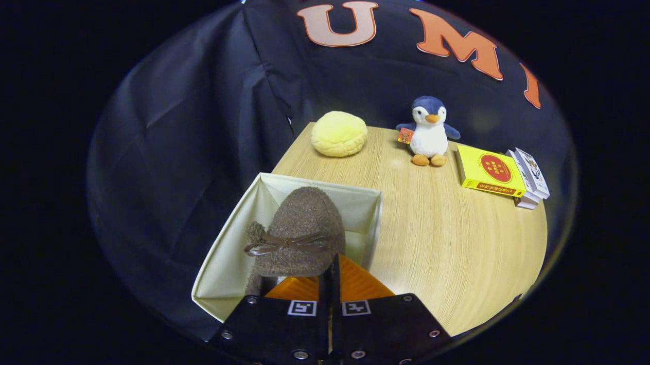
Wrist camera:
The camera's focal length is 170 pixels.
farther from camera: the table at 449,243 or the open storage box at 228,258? the table
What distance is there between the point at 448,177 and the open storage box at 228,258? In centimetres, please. roughly 56.3 cm
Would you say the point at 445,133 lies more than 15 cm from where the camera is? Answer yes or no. yes
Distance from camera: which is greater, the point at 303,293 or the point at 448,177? the point at 448,177
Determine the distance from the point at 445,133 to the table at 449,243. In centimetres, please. roughly 33.7 cm
